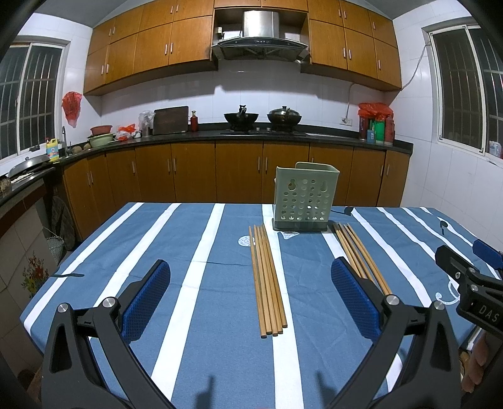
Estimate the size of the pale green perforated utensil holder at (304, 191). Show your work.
True size ~ 15.6 cm
Edge pixels: (304, 231), (308, 162)
Size in the image = sqrt((308 - 304)**2 + (231 - 162)**2) = 69 px
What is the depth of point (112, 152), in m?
1.454
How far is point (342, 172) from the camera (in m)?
1.548
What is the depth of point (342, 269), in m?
0.099
